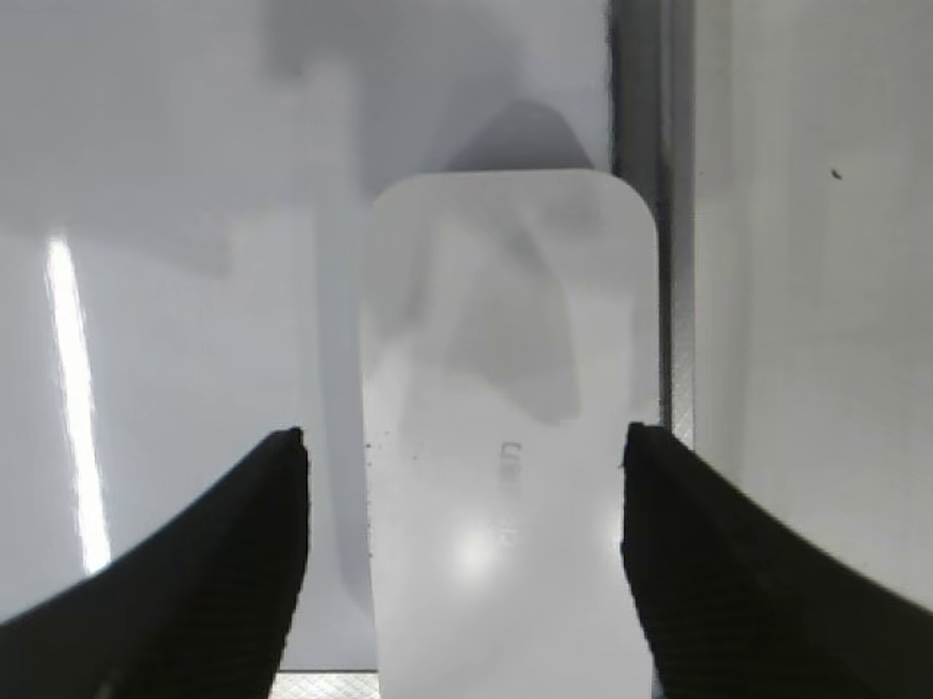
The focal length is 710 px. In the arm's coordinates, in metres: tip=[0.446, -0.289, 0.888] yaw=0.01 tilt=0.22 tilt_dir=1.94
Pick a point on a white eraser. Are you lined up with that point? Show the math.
White eraser: at (509, 423)
Going straight down, the gripper lands at: (470, 420)
Offset right in the image ≈ 0.008 m
Offset up in the image ≈ 0.000 m
Image right, in the arm's axes = (cos(yaw), sin(yaw)) = (cos(0.01), sin(0.01)) = (1.000, 0.010)
Image up, in the arm's axes = (-sin(yaw), cos(yaw)) = (-0.010, 1.000)
Move = offset right × image right + offset up × image up = 0.008 × (1.000, 0.010) + 0.000 × (-0.010, 1.000) = (0.008, 0.000) m
Goal = tip + move = (0.446, -0.289) + (0.008, 0.000) = (0.454, -0.289) m
Length of the move = √(0.008² + 0.000²) = 0.008 m
Lined up (within 0.02 m)? 0.008 < 0.02, so yes
